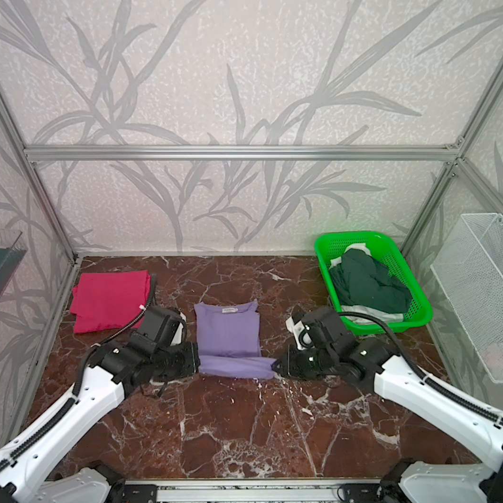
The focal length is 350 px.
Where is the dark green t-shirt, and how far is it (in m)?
(359, 275), 1.024 m
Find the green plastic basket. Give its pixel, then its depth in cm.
(420, 315), 100.2 cm
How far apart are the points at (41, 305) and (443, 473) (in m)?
1.094
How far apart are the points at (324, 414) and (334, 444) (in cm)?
7.2
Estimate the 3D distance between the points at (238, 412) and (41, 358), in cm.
60.1
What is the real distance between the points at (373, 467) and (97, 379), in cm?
67.0
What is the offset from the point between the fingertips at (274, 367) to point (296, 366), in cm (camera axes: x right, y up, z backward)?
3.2, 2.3, 9.6
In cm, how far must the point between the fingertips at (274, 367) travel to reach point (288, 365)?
10.9
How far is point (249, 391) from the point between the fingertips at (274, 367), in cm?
15.1
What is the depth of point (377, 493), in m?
0.752
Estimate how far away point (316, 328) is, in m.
0.638
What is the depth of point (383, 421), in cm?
87.5
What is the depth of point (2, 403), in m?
0.903
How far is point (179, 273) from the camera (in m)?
1.198
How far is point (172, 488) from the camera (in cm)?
78.3
